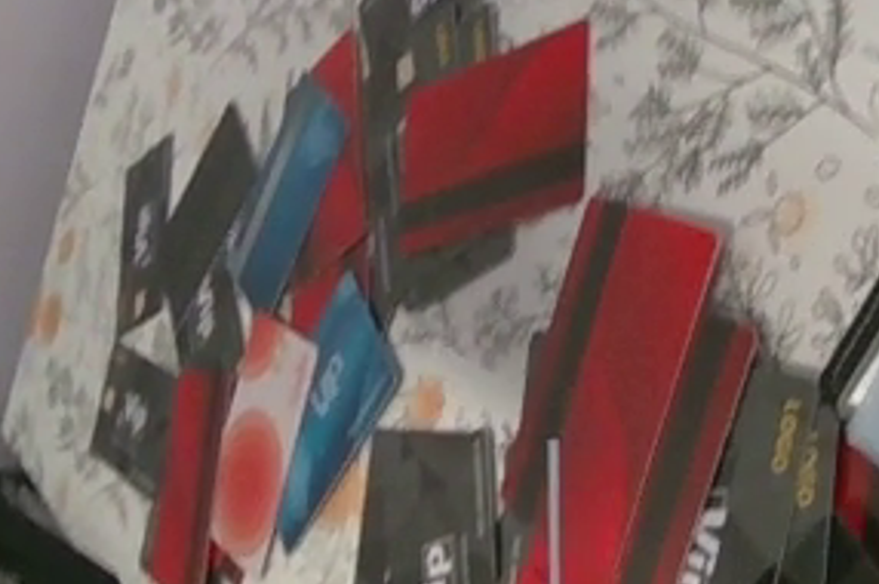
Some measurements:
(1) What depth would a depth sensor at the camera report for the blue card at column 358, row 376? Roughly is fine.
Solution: 43 cm or so.
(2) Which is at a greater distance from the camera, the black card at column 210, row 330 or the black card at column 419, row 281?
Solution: The black card at column 210, row 330, it's more distant.
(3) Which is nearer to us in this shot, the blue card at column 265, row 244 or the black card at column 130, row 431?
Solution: It looks like the blue card is nearer.
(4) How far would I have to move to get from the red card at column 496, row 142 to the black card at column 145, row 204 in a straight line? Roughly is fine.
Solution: Just about 28 cm.
